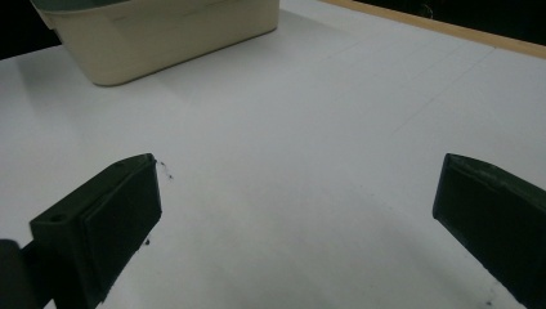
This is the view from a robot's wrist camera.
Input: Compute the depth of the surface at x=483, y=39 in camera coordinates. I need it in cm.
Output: 35.0 centimeters
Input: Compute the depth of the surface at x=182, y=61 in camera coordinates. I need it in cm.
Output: 30.9 centimeters
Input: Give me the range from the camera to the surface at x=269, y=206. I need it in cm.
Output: 17.2 centimeters
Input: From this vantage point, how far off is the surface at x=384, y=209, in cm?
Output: 16.8 centimeters
